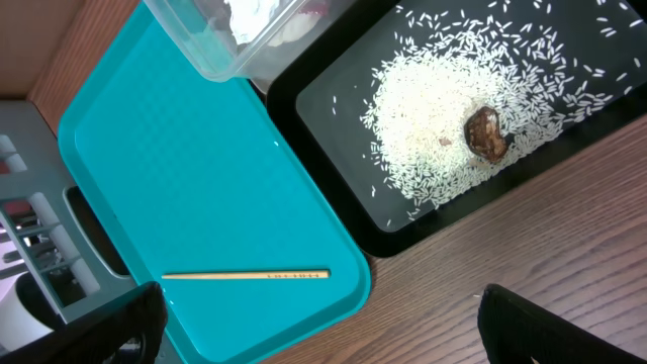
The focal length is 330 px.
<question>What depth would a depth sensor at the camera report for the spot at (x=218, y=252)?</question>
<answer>around 396 millimeters</answer>
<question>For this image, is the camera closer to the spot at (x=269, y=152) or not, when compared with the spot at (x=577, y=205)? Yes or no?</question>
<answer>no</answer>
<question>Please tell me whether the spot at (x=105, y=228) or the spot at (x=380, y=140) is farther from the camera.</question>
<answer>the spot at (x=105, y=228)</answer>
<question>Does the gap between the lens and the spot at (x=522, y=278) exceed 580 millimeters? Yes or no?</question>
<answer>no</answer>
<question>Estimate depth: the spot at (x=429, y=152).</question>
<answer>around 289 millimeters</answer>
